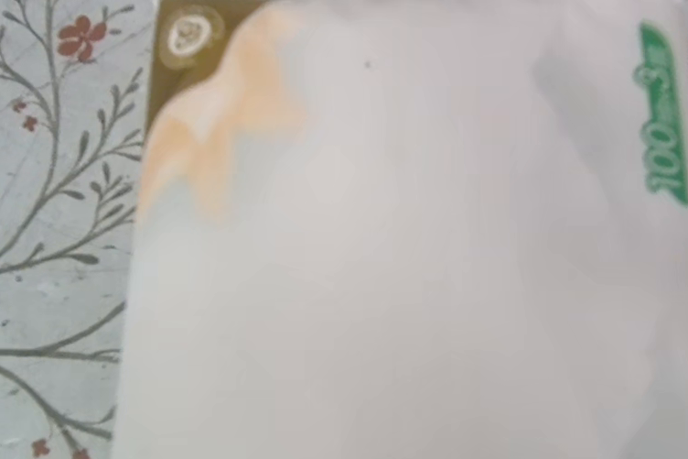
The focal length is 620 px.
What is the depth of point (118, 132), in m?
0.16
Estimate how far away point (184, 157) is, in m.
0.09
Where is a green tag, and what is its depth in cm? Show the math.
Position in the image: (656, 74)
Opposite edges: (649, 24), (669, 193)
Size in pixels = √((669 − 649)² + (193 − 24)²) = 170 px
Actual size ≈ 2.5 cm
Distance = focal length × actual size / size in pixels = 620 × 2.5 / 170 = 9.1 cm
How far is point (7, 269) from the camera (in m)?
0.15
